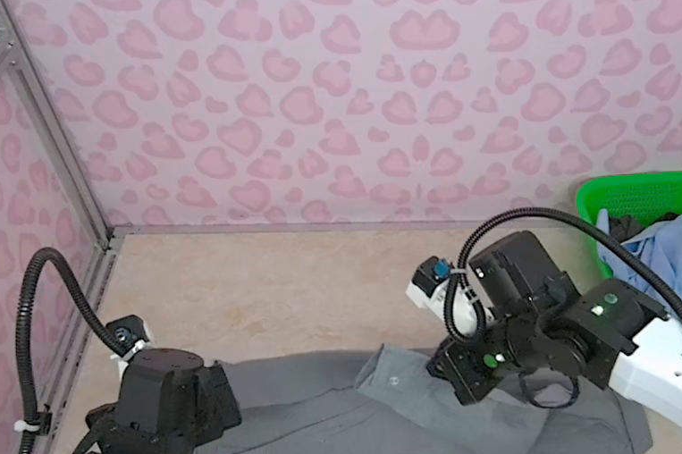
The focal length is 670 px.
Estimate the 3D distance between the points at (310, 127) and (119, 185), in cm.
36.9
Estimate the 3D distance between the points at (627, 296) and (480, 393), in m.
0.19
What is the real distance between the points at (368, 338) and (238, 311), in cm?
22.8
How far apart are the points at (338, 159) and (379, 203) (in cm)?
12.2
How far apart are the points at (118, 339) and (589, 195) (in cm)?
84.2
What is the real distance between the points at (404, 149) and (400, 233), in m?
0.16
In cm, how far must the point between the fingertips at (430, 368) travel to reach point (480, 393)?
10.9
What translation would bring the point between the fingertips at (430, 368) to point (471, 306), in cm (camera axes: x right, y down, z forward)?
3.6, -7.5, -9.6
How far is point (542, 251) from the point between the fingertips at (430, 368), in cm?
23.4
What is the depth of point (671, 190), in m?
1.18
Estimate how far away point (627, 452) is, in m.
0.92
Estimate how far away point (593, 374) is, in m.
0.56
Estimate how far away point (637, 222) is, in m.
1.11
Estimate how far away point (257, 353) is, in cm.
105.0
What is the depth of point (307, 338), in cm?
107.6
